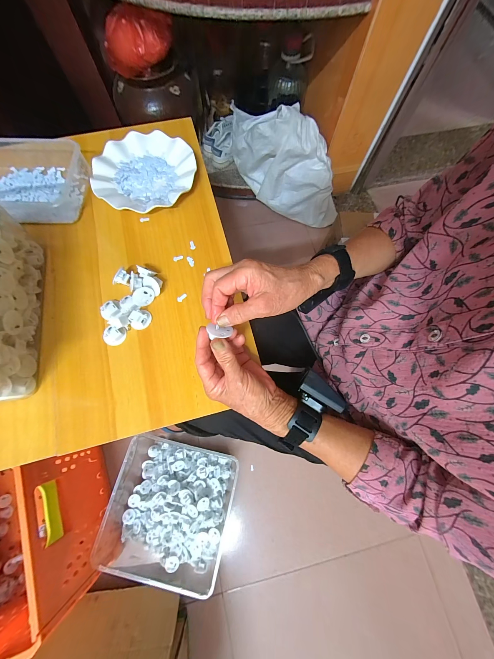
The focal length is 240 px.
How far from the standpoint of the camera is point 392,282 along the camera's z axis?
304 millimetres

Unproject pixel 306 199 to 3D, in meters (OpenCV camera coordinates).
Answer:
(0.236, -0.519, 0.949)

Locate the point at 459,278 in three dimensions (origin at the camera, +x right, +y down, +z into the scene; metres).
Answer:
(0.204, -0.049, 0.229)

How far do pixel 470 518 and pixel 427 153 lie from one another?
147.6cm

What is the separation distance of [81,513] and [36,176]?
781mm

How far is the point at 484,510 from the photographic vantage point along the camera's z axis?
0.20 m

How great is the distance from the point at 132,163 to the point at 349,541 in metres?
1.13

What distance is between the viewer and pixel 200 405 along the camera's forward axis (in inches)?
13.36

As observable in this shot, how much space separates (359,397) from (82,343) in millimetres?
429

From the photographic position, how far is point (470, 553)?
0.21 m

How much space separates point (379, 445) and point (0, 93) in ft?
5.13

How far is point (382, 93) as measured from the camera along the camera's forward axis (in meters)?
0.75

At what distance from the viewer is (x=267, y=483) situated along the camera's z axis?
29.80 inches

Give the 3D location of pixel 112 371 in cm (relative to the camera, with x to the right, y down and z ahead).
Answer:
(-20.3, 6.3, 35.8)

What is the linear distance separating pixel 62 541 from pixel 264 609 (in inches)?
25.11

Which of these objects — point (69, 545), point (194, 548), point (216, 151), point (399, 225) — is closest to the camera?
point (399, 225)

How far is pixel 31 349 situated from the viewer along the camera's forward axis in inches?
13.73

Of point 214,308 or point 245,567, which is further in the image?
point 245,567

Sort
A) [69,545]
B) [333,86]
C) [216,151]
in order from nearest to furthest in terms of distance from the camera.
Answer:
[69,545] < [333,86] < [216,151]

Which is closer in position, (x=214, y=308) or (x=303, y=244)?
(x=214, y=308)

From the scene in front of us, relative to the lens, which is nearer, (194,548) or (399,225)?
(399,225)

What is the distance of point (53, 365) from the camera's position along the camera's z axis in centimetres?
35.5

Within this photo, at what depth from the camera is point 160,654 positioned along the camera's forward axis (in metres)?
0.53
